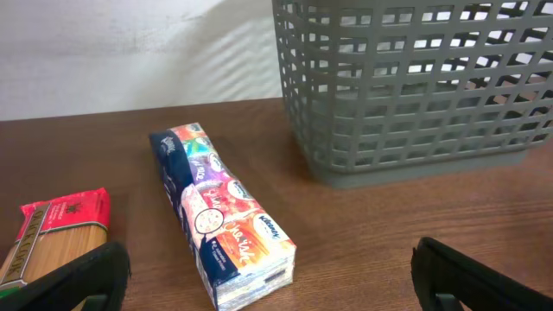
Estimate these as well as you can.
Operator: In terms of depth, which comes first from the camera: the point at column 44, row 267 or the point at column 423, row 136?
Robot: the point at column 44, row 267
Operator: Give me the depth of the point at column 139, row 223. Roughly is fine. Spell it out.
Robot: thirteen inches
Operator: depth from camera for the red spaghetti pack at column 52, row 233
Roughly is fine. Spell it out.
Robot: eleven inches
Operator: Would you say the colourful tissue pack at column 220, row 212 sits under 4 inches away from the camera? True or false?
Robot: false
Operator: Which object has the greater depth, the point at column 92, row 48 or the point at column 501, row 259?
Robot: the point at column 92, row 48
